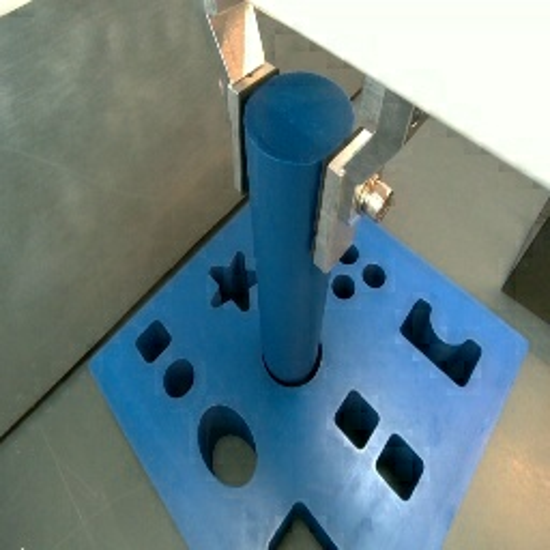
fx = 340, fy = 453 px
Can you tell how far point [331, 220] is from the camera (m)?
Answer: 0.123 m
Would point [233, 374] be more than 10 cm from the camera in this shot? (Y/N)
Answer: Y
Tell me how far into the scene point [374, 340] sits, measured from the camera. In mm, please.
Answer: 245 mm
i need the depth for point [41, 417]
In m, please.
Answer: 0.289 m
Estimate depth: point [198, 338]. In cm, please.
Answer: 25.6 cm
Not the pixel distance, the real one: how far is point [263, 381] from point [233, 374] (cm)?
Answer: 2.2 cm
